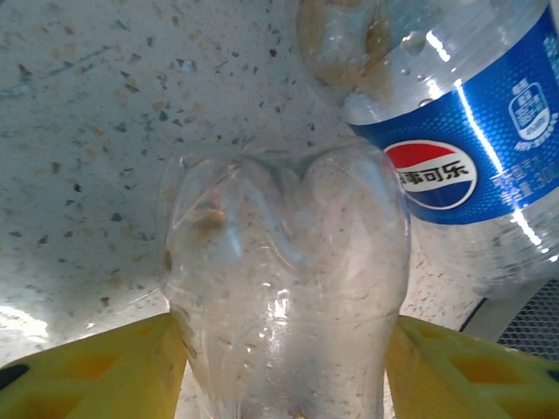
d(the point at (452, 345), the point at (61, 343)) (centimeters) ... 10
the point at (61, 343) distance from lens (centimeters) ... 10
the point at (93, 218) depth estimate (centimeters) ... 9
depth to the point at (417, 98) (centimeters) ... 8
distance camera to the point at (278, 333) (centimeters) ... 8
